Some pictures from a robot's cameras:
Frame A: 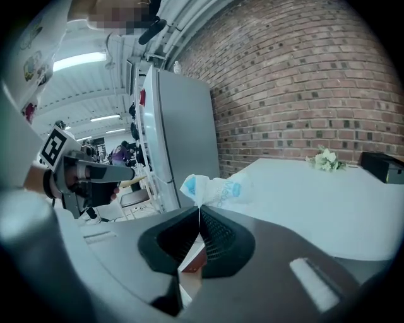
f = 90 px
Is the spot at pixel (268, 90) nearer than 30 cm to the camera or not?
nope
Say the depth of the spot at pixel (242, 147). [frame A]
78.5 cm
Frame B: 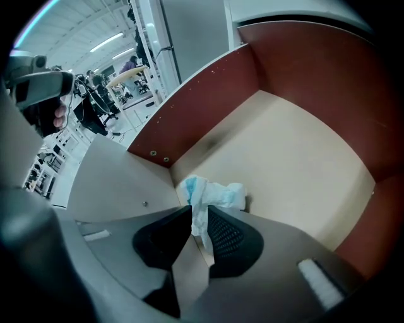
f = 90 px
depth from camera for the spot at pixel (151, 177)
15.1 cm
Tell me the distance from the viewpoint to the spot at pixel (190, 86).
11.5 cm
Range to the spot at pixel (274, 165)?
11.7 cm
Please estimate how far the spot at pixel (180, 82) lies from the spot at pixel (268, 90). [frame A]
66.5 cm
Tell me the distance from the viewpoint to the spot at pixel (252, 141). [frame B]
14.2 cm
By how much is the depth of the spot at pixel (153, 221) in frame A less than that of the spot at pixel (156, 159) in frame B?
11.0 cm
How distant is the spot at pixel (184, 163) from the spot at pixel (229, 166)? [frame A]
48.5 cm
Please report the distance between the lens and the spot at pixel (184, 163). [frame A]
71.2 cm
